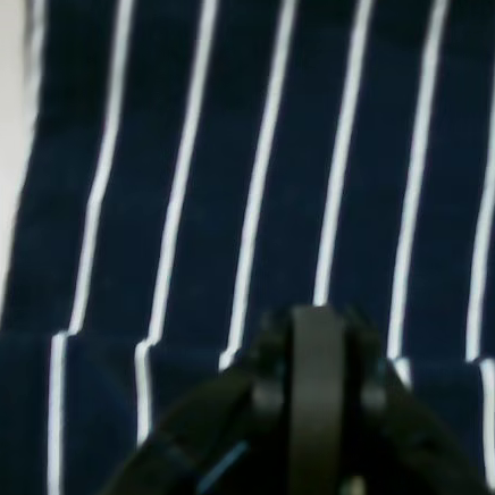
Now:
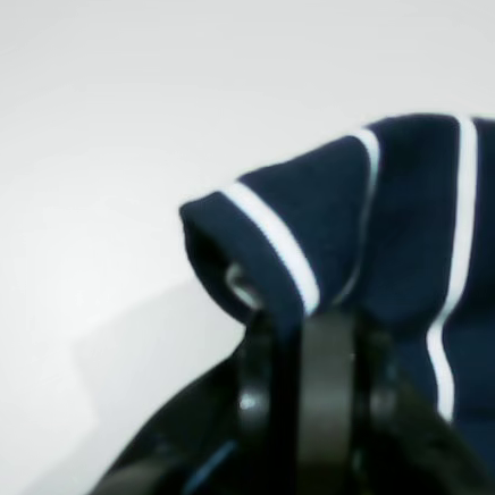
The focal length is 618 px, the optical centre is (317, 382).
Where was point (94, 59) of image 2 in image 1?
out of view
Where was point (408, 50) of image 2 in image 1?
out of view
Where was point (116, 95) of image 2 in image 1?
out of view
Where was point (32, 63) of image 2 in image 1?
out of view
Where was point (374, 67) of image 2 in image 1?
out of view
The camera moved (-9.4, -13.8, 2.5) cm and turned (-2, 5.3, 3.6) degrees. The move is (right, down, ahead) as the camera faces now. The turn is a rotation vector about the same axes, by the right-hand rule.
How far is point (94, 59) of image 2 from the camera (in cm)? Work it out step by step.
Match in image 1: out of view, so can't triangulate
Depth by eye ≈ 24.2 cm
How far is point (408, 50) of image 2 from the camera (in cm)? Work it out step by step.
Match in image 1: out of view, so can't triangulate
Depth by eye ≈ 25.9 cm
